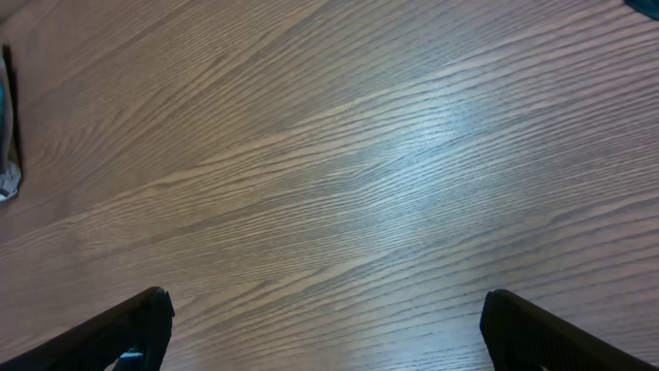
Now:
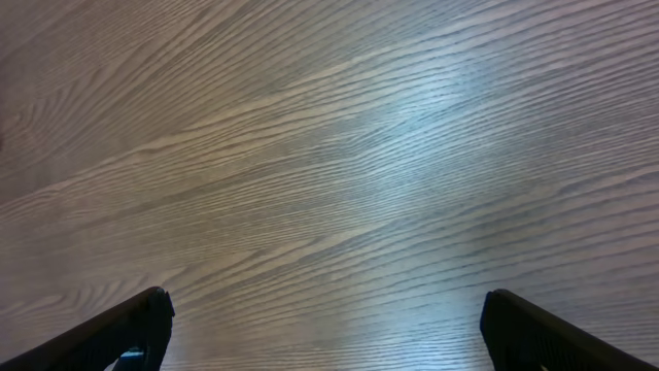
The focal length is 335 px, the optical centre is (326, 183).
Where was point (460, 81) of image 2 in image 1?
[453, 120]
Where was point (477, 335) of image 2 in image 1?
[481, 363]
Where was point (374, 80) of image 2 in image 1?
[374, 119]
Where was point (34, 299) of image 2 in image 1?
[42, 331]
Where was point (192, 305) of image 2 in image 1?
[199, 336]
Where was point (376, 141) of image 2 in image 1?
[377, 175]
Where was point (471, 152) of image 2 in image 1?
[466, 184]
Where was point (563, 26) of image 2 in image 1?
[544, 70]
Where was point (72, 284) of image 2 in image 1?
[81, 316]
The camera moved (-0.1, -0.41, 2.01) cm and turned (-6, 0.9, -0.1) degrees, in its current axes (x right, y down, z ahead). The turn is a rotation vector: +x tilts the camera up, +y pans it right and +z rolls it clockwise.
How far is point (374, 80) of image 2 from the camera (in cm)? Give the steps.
In image 1: (374, 119)
Lens distortion: small
With the camera's turn undone = (374, 119) rotated by (6, -0.9, 0.1) degrees = (370, 82)
Shift in x = 370 - 374 = -4 px, too small to triangulate
Depth by eye ~ 32.1 cm
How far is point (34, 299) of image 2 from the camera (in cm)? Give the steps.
In image 1: (42, 331)
Lens distortion: small
With the camera's turn undone = (42, 331) rotated by (6, -0.9, 0.1) degrees = (44, 292)
Shift in x = 44 - 34 = 10 px
Pixels from centre = 44 - 326 = -282 px
Depth = (focal length * move right - pixels from centre * move ahead) / shift = (335 * (-0.1) - (-282) * 2.01) / 10 = (-33.5 - (-566.82)) / 10 = 533.32 / 10 = 53.3 cm
